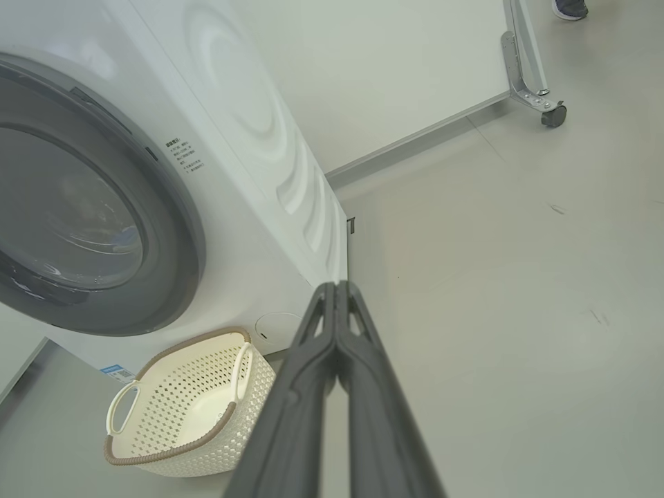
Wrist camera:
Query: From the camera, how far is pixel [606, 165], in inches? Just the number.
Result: 27.0
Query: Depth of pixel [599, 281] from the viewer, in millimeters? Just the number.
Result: 514
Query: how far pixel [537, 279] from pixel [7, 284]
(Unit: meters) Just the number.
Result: 0.899
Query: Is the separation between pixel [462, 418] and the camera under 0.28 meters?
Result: No.
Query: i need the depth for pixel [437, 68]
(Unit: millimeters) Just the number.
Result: 947
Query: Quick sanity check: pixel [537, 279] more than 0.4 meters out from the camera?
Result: Yes.
